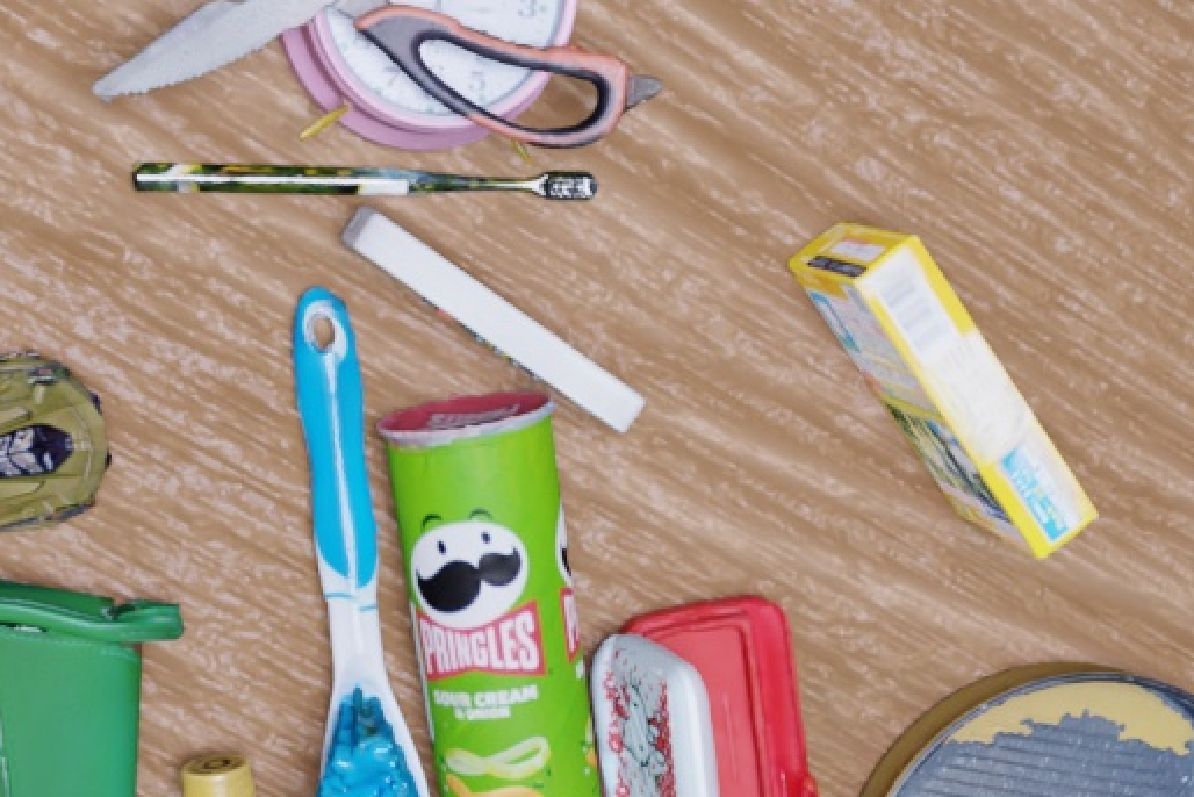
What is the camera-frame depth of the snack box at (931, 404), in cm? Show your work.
Opposite edges: (833, 226), (1058, 550)
Physical size across the view ≈ 15.8 cm
Apparent size = sqrt((1058 - 833)^2 + (550 - 226)^2) = 394 px
Focal length ≈ 2130 px
Depth = focal length * physical size / apparent size = 2130 * 15.8 / 394 = 85.4 cm
